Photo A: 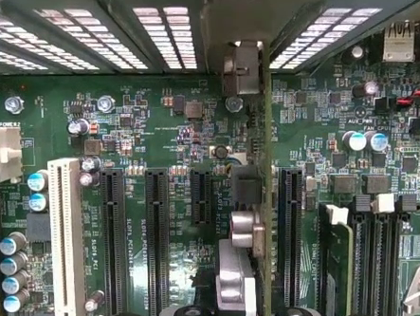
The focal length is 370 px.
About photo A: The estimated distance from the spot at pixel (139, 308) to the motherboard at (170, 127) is 0.088 m.
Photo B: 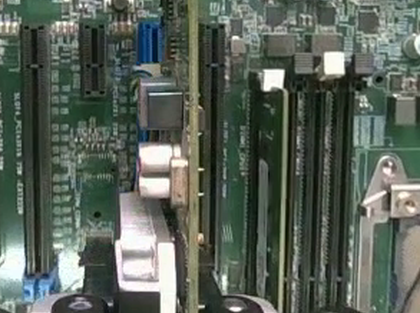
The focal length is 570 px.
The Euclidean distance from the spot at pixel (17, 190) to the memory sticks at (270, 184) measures 0.089 m.
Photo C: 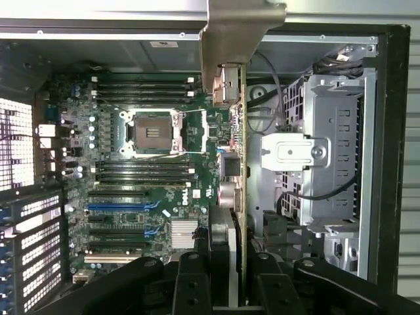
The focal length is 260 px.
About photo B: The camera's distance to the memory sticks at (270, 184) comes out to 0.196 m.
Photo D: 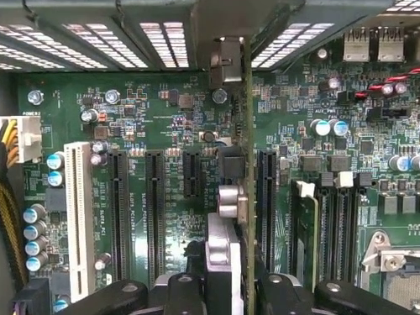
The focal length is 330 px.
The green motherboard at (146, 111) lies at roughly 0.181 m from the camera.
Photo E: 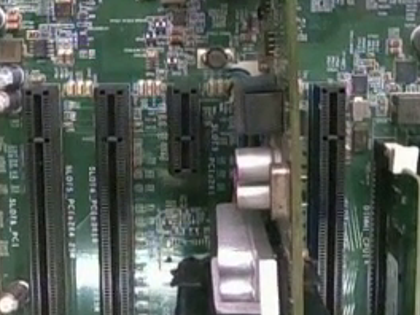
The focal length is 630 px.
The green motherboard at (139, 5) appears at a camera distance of 0.177 m.
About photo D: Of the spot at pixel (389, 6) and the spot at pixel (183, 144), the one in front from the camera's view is the spot at pixel (389, 6).
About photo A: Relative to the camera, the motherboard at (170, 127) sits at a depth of 0.173 m.
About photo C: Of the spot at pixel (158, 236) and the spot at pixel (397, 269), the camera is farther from the spot at pixel (158, 236).
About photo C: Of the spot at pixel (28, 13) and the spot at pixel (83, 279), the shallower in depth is the spot at pixel (28, 13).
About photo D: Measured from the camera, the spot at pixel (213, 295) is 0.111 m away.
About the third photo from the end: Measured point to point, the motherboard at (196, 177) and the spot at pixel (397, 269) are 0.274 m apart.
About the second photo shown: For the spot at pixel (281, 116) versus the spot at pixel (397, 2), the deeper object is the spot at pixel (397, 2).
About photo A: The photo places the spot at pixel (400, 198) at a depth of 0.160 m.
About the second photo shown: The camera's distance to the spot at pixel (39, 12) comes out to 0.189 m.
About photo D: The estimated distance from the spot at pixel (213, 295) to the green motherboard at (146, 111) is 0.106 m.
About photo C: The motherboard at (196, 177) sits 0.407 m from the camera.
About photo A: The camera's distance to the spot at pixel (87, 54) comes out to 0.125 m.
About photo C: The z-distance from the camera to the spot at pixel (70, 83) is 0.398 m.
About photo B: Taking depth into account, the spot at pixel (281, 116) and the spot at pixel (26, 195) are 0.093 m apart.
